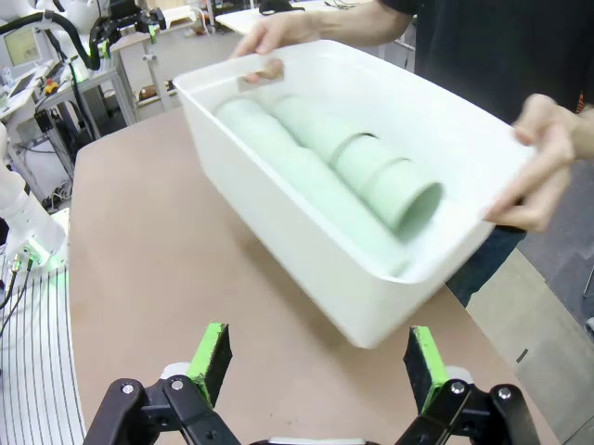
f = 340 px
Q1. Give me the depth of pixel [564, 215]. Use inches.
A1. 69.0 in

Q2. Estimate the camera's range to pixel [238, 275]. Use inches.
A2. 21.0 in

Q3. Distance, pixel [421, 337] to pixel [238, 275] (inches)?
A3. 17.3 in

